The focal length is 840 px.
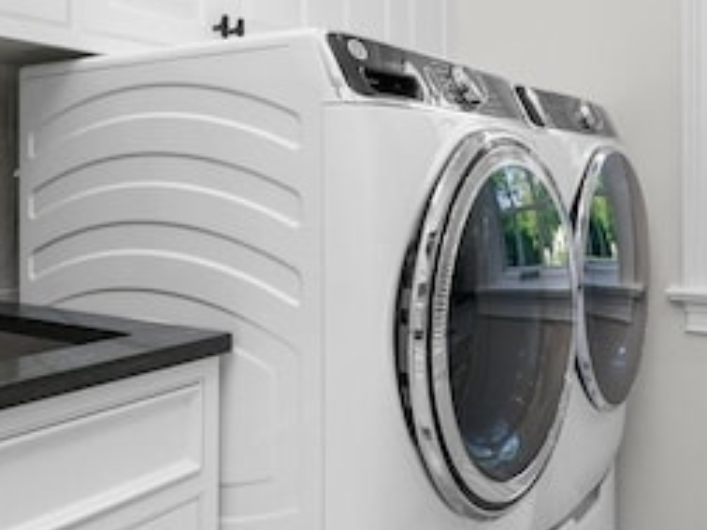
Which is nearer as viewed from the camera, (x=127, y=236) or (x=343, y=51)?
(x=343, y=51)

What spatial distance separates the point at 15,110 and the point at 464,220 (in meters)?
1.09

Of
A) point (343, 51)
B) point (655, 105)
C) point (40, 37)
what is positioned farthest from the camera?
point (655, 105)

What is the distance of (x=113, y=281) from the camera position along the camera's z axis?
1515mm

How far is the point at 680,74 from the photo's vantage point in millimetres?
2317

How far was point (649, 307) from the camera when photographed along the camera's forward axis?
7.93 feet

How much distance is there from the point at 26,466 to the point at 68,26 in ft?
2.55

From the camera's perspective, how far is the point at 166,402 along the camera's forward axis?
129 cm

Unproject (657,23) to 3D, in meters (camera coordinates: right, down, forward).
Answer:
(0.87, -0.70, 2.34)

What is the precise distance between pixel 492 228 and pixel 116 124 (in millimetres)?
686

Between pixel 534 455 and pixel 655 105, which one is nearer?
pixel 534 455

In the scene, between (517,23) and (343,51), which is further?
(517,23)

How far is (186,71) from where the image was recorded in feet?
4.44

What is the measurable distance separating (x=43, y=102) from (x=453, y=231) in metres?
0.85

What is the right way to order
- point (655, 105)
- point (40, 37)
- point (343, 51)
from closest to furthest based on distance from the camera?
point (343, 51) → point (40, 37) → point (655, 105)

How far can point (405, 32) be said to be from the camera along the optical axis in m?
2.40

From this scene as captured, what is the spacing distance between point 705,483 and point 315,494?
153 cm

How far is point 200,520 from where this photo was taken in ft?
4.47

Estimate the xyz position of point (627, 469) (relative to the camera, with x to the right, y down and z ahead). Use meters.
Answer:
(0.79, 0.57, 2.50)

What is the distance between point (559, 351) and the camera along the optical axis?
168 centimetres

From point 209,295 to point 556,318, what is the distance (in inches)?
27.3

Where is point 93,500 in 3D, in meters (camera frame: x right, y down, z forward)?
(-0.35, 0.31, 1.19)

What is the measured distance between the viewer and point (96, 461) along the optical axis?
1.19 meters
